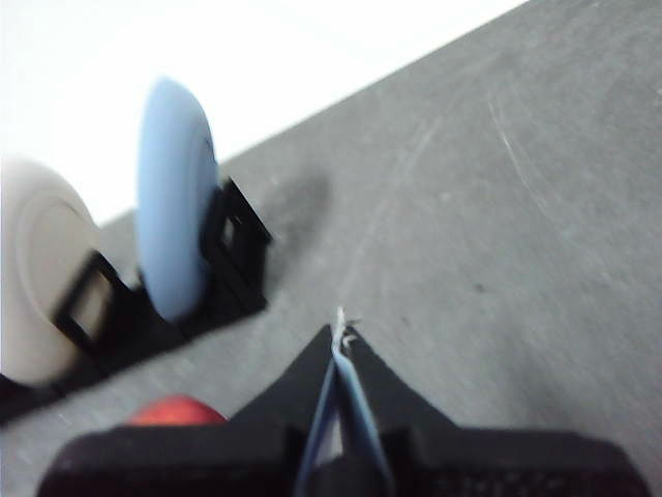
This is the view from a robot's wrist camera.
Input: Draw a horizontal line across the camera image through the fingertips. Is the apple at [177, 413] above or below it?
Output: Below.
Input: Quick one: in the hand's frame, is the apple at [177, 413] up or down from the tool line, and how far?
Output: Down 10.1 cm.
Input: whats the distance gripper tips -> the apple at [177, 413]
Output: About 15.8 cm.
